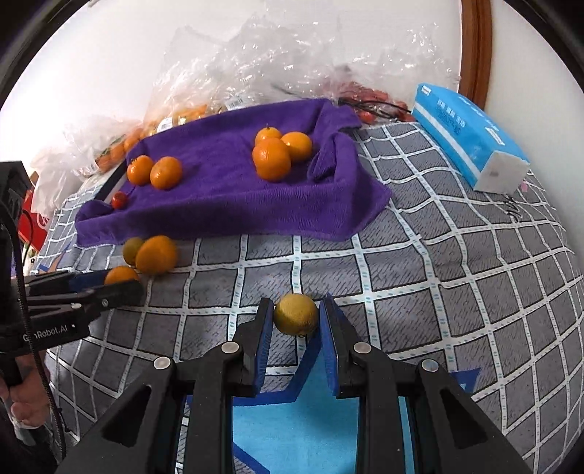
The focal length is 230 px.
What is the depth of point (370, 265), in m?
0.139
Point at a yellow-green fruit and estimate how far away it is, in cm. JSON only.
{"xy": [296, 311], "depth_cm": 11.2}
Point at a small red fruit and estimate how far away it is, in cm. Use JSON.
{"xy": [120, 199], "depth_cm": 21.8}
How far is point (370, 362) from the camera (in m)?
0.067
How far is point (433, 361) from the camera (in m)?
0.062
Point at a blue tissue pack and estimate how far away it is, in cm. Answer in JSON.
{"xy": [445, 106], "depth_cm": 17.1}
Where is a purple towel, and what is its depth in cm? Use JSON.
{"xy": [329, 198], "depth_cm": 14.5}
